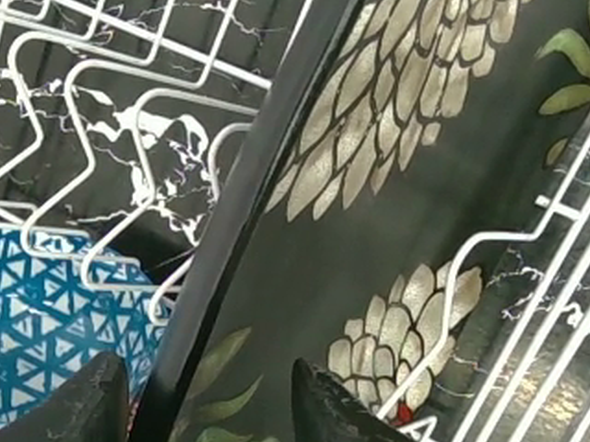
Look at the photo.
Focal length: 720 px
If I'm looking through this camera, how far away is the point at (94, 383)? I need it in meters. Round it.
Approx. 0.12 m

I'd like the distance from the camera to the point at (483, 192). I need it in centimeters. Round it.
Approx. 26 cm

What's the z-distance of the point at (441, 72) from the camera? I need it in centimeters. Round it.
Approx. 20 cm

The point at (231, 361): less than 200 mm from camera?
Yes

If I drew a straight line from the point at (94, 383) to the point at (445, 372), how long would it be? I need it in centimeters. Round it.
Approx. 23 cm

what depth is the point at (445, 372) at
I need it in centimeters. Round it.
Approx. 32 cm

